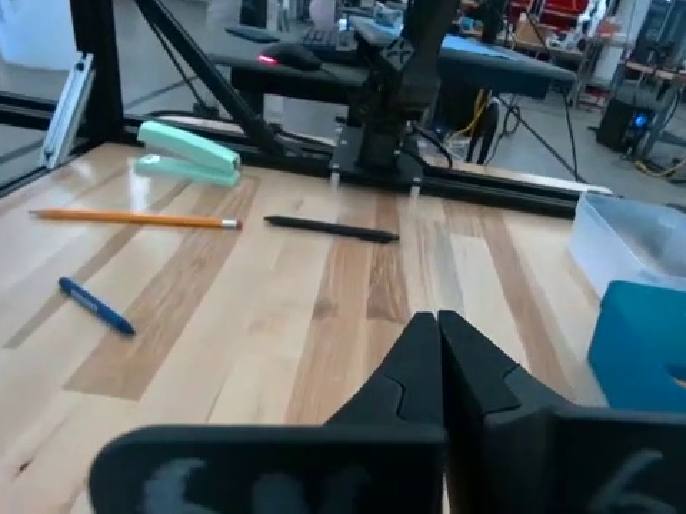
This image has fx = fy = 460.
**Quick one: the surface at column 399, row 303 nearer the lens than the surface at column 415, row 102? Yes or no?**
Yes.

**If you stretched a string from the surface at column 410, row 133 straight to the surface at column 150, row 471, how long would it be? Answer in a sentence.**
Measured point to point, the surface at column 410, row 133 and the surface at column 150, row 471 are 64.2 cm apart.

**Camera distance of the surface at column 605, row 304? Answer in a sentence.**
The distance from the camera to the surface at column 605, row 304 is 34.6 cm.

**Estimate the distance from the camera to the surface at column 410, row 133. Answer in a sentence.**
Looking through the camera, the surface at column 410, row 133 is about 64.0 cm away.

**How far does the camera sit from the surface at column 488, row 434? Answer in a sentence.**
The surface at column 488, row 434 is at a depth of 6.1 cm.

